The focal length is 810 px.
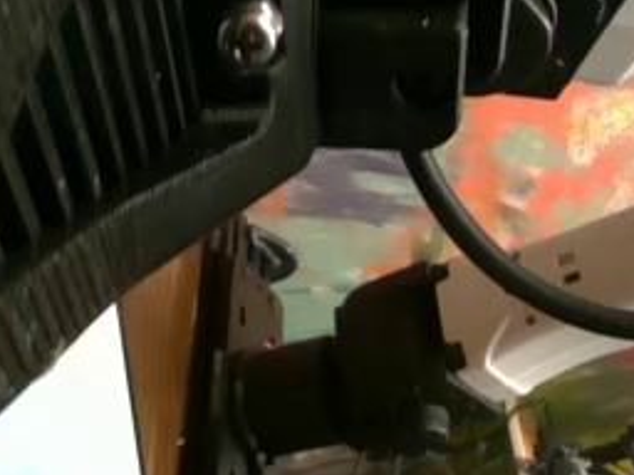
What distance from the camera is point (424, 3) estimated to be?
10.6cm

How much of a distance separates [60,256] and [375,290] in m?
0.382

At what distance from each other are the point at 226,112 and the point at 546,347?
1.114 ft

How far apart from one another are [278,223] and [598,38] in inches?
39.17

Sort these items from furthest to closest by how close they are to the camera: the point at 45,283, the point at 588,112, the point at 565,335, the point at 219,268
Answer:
the point at 588,112 > the point at 219,268 > the point at 565,335 > the point at 45,283

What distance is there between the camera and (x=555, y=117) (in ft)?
3.523

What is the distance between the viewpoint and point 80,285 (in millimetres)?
70

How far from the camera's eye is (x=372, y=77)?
106 mm

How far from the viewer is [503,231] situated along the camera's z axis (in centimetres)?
118.0

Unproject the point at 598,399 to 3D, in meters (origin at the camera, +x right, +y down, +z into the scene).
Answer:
(0.516, 0.299, 1.550)

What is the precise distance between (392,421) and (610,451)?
4.136 feet

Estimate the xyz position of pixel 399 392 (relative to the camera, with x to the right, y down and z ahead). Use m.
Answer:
(0.042, 0.079, 0.423)

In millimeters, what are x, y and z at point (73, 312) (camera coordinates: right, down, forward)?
(-22, 7, 70)

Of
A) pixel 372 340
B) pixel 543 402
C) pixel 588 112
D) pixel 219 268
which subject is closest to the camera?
pixel 372 340

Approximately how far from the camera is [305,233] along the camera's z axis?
3.944 feet

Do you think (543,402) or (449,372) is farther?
(543,402)

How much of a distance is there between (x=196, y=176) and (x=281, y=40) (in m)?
0.019

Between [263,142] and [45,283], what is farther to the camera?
[263,142]

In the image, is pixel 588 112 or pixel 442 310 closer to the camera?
pixel 442 310

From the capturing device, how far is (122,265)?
0.248ft

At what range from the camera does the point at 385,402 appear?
428 mm

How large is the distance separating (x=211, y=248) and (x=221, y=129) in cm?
46.0

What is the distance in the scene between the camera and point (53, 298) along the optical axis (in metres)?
0.067
